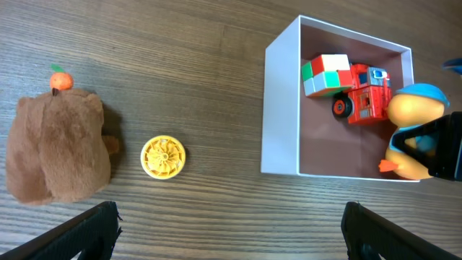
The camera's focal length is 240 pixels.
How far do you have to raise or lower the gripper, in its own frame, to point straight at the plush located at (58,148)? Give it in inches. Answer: 1.0 in down
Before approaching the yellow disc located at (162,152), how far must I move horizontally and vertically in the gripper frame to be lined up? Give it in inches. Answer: 3.1 in to the left, 2.7 in down
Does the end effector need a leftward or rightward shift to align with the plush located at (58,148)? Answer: Left
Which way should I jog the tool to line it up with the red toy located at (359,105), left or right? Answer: Right
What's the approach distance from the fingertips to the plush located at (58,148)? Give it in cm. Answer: 9.5 cm
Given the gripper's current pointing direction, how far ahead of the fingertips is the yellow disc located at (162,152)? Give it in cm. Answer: 16.2 cm
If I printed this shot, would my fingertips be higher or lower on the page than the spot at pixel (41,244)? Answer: Higher
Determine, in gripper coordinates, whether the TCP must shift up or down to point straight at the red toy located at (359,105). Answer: Down
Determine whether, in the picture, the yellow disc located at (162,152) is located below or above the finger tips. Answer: Above
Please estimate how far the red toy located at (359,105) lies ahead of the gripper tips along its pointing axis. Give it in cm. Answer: 25.5 cm
